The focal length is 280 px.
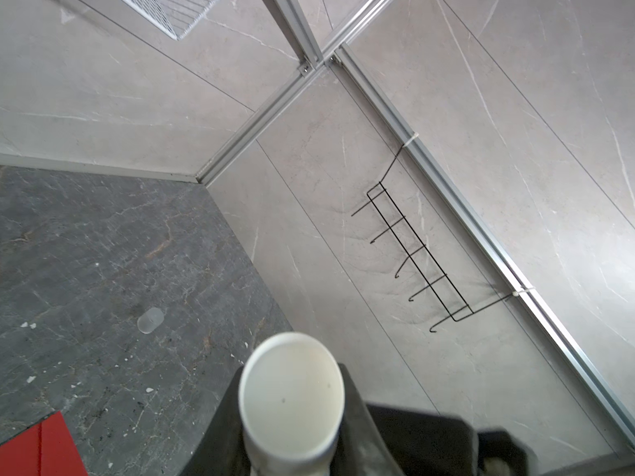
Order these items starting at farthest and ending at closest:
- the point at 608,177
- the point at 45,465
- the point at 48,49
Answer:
the point at 608,177
the point at 48,49
the point at 45,465

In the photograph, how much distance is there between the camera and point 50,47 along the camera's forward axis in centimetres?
29.0

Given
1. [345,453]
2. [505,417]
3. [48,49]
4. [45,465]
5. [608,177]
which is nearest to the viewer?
[345,453]

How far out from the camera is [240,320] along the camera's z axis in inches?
21.91

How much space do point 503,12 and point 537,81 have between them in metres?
0.149

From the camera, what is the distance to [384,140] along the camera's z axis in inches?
25.96

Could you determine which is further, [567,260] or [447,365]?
[447,365]

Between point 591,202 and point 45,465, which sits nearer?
point 45,465

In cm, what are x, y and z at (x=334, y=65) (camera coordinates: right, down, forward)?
(3.9, -39.3, 66.1)

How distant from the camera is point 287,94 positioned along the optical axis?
68.0cm

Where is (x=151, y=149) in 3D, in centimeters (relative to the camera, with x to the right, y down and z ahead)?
(-34.9, -17.4, 54.2)

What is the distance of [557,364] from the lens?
63.1 cm

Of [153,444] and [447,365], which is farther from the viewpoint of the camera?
[447,365]

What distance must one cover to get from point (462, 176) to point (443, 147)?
0.073 meters

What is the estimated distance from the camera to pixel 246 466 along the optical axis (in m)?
0.067

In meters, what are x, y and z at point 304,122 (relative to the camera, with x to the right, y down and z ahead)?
(-0.035, -0.280, 0.700)

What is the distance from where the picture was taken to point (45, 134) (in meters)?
0.367

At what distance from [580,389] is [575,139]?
0.473 metres

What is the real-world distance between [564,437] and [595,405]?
0.092 metres

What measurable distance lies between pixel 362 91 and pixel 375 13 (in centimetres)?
16.4

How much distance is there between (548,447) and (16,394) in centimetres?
92.1

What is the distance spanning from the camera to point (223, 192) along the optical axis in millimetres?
775

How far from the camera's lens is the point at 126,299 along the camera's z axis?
0.376m
